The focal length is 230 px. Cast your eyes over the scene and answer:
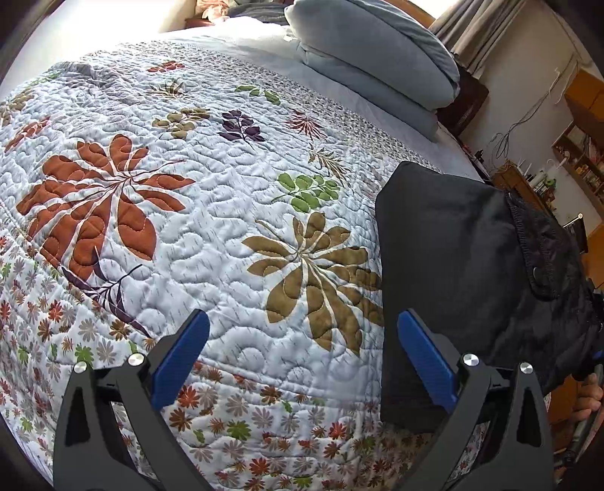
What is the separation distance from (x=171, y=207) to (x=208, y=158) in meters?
0.08

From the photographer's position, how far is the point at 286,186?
23.9 cm

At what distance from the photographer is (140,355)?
6.3 cm

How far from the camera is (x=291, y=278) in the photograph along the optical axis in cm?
17.7

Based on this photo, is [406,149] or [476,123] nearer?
[406,149]

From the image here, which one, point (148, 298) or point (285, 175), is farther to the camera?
point (285, 175)

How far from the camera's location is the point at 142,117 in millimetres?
191

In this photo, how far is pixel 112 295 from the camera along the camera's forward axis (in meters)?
0.10

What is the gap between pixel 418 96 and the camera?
25.57 inches

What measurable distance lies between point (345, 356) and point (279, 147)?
0.830ft

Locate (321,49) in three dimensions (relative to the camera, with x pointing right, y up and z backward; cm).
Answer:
(6.3, 71.1, -60.2)

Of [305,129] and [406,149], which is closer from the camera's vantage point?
[305,129]

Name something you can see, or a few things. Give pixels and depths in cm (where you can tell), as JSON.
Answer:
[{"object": "black pants", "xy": [464, 271]}, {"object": "floral quilt", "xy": [189, 211], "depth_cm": 16.5}]

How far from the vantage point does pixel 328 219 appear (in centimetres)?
24.0

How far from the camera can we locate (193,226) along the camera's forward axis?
0.16 m

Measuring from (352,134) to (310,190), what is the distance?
0.28 m

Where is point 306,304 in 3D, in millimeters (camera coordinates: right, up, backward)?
(2, -41, -168)

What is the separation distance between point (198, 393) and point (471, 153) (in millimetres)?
2257
